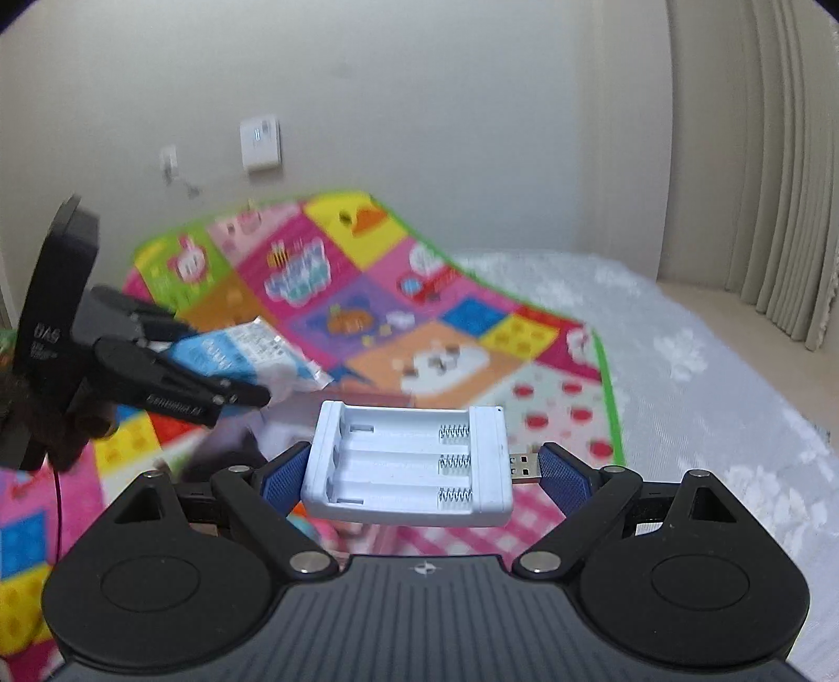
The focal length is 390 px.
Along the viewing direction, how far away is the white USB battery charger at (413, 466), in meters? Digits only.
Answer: 0.124
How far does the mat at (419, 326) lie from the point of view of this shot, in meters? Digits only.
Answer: 0.670
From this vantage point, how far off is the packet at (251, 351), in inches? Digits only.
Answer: 10.9
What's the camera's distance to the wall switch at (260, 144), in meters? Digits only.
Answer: 1.063
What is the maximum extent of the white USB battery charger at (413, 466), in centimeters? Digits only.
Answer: 6.5
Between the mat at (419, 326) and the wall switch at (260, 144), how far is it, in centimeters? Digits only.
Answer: 92.0
